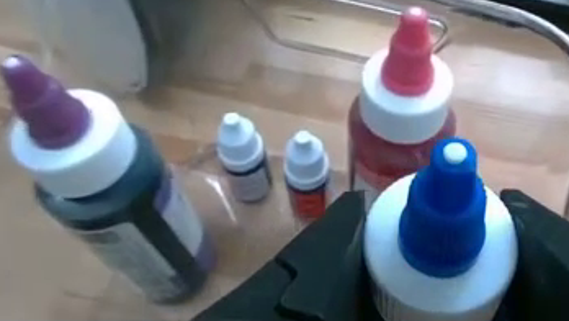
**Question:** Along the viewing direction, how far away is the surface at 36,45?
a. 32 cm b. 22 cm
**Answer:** a

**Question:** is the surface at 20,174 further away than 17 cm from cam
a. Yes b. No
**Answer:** a

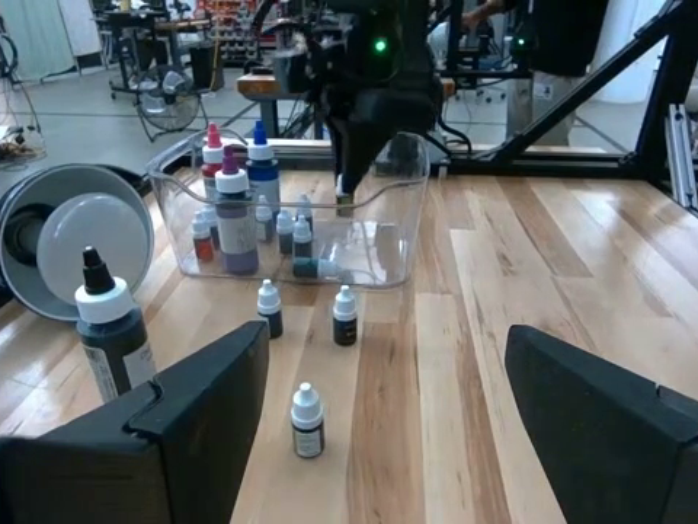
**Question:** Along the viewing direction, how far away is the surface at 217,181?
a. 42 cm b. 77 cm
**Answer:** a

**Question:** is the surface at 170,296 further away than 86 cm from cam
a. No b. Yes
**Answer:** a

